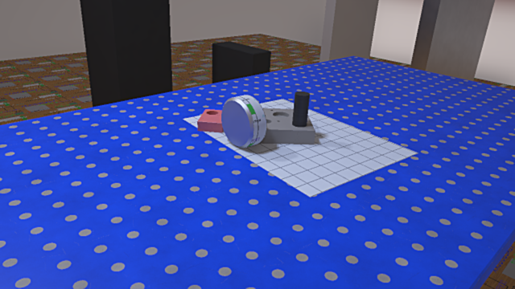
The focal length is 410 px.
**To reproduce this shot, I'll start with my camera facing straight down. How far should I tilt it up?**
66°

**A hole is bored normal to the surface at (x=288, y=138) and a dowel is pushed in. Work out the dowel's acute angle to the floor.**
0°

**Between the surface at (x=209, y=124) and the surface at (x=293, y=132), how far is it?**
6.0 in

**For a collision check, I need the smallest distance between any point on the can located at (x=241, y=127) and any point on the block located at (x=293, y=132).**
0.3 in

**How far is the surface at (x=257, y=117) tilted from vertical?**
27°

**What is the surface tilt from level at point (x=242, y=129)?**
90°

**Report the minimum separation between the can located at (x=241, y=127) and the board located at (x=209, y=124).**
0.9 in

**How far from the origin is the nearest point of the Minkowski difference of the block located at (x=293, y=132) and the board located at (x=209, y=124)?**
2.0 in

